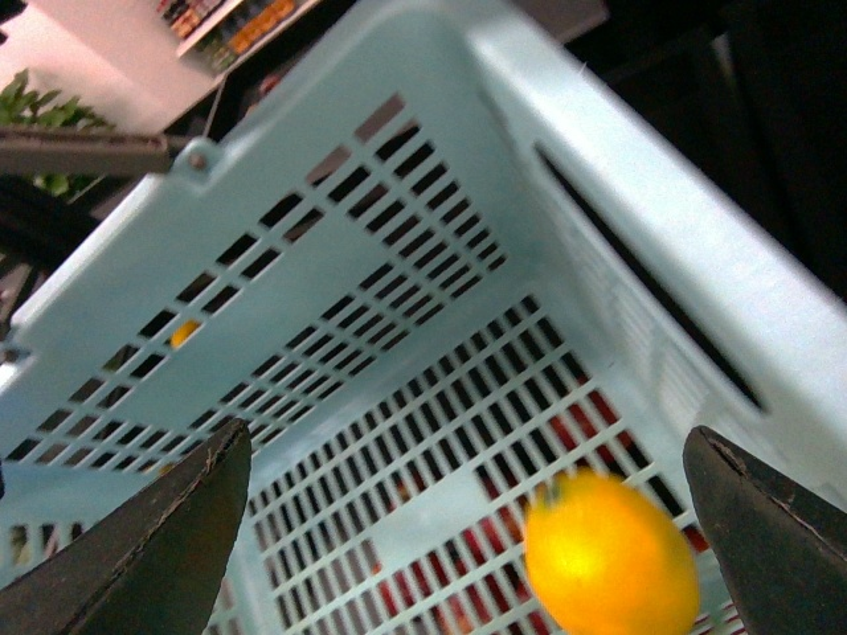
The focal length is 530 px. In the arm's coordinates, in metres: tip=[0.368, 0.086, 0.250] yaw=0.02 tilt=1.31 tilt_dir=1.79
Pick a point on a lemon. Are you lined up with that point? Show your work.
Lemon: pixel (612, 556)
Where the gripper would land if it went straight down: (701, 623)
Offset right in the image: about -0.023 m
Offset up in the image: about 0.025 m
Image right, in the arm's axes = (cos(yaw), sin(yaw)) = (cos(0.02), sin(0.02)) = (1.000, 0.020)
Image up, in the arm's axes = (-sin(yaw), cos(yaw)) = (-0.020, 1.000)
Move = offset right * image right + offset up * image up = -0.023 * (1.000, 0.020) + 0.025 * (-0.020, 1.000) = (-0.024, 0.025) m
New position = tip + move = (0.368, 0.086) + (-0.024, 0.025) = (0.344, 0.111) m
Distance to move = sqrt((-0.024)^2 + 0.025^2) = 0.035 m
Lined up (within 0.02 m)? 0.035 >= 0.02, so no
